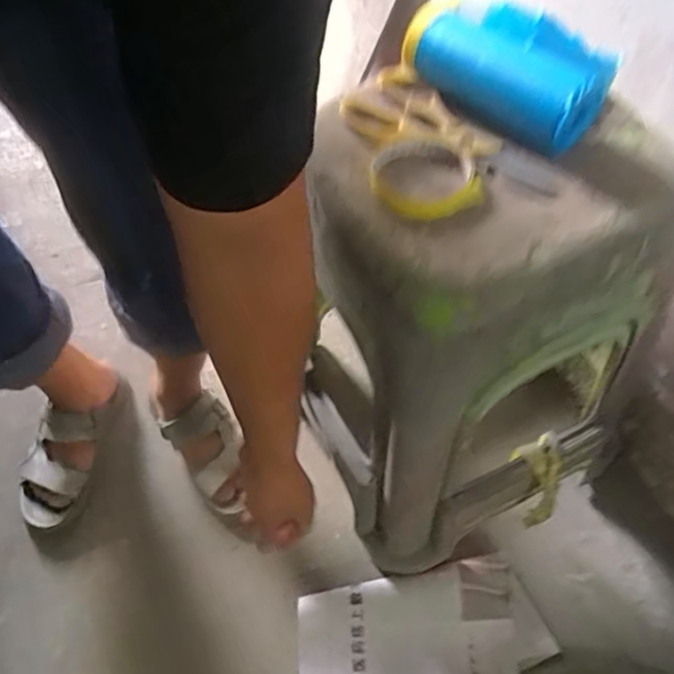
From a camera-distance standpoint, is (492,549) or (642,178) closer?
(642,178)

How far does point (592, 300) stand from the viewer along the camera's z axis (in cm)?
47.6

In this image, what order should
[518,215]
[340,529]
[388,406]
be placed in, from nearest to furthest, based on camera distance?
1. [518,215]
2. [388,406]
3. [340,529]

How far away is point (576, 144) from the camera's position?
0.501 meters

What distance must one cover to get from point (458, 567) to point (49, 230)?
1041 millimetres

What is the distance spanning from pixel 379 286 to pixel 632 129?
27.0 cm

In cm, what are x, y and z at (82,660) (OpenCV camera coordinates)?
(-33.3, 42.2, 76.7)

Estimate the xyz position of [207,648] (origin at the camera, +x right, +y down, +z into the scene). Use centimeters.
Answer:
(-17.4, 42.1, 79.5)

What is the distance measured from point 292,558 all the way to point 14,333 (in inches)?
18.68

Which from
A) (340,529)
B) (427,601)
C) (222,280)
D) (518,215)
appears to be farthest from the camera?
(340,529)

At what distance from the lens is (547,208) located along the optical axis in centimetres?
47.1

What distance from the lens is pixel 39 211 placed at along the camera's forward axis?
1.242 m

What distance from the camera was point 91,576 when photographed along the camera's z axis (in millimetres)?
832

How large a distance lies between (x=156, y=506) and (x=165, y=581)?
110 millimetres

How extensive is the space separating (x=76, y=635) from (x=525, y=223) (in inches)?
30.18

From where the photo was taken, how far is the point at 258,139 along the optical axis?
12.46 inches

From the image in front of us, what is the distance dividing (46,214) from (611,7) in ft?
3.615

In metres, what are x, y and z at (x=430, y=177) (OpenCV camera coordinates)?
(0.078, -0.133, 0.493)

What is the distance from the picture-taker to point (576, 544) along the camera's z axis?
82.5 cm

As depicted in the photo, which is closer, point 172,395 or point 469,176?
point 469,176

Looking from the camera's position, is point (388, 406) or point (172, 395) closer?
point (388, 406)

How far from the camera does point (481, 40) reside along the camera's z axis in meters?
0.518

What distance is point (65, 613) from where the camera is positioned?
2.618 ft
